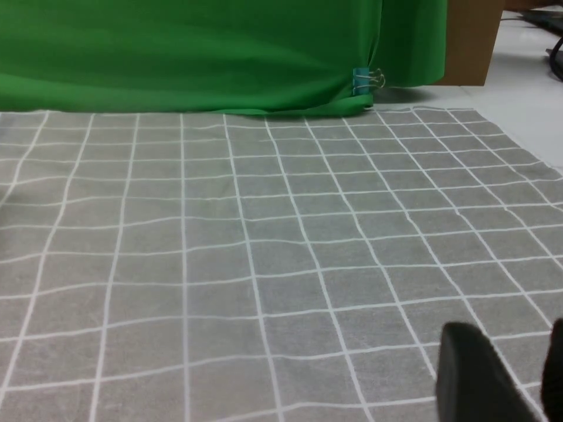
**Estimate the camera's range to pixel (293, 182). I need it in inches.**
19.1 in

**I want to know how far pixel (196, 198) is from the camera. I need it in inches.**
17.8 in

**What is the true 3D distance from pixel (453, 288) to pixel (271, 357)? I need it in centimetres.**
14.1 cm

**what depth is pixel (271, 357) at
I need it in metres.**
0.301 m

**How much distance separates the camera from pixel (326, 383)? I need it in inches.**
11.3 in

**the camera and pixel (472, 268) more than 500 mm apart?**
no

